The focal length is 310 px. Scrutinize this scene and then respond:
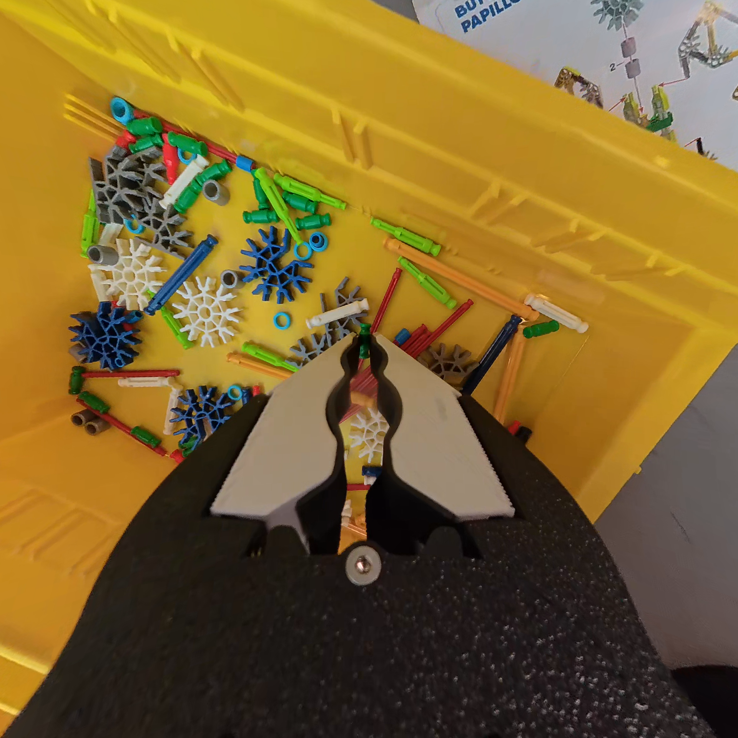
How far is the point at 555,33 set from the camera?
0.427 feet

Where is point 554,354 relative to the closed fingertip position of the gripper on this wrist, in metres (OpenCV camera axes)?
(0.098, 0.007, 0.011)

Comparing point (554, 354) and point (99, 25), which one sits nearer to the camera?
point (99, 25)

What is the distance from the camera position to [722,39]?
12.6 cm

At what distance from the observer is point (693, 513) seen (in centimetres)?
18.2

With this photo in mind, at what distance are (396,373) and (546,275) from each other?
0.260 ft

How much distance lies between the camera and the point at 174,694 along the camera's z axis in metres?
0.039

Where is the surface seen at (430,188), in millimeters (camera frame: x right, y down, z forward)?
(20, -59, 101)

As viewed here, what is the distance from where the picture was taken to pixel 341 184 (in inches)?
5.16

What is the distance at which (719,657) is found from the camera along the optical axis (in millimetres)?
205

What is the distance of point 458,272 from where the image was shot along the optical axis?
15.4cm

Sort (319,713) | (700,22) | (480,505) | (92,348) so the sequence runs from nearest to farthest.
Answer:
(319,713)
(480,505)
(700,22)
(92,348)

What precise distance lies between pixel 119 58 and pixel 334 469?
0.153m

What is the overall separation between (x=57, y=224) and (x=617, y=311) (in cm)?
26.0

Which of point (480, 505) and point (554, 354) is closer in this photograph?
point (480, 505)

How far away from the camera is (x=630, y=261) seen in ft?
0.298

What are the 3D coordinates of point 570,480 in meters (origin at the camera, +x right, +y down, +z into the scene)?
(0.089, 0.049, 0.137)

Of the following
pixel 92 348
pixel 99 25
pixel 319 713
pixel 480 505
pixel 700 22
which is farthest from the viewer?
pixel 92 348

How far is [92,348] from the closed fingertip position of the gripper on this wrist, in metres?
0.156

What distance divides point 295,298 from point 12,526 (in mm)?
164

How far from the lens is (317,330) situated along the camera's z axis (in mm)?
169

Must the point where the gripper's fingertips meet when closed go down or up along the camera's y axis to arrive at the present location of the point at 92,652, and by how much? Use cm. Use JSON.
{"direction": "down", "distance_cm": 5.6}

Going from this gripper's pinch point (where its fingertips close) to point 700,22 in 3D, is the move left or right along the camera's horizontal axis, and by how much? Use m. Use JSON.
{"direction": "right", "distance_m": 0.134}

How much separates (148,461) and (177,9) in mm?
209

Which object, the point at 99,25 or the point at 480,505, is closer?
the point at 480,505

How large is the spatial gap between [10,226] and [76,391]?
9.8cm

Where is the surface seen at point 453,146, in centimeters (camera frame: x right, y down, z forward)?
(2.1, -5.5, 7.6)
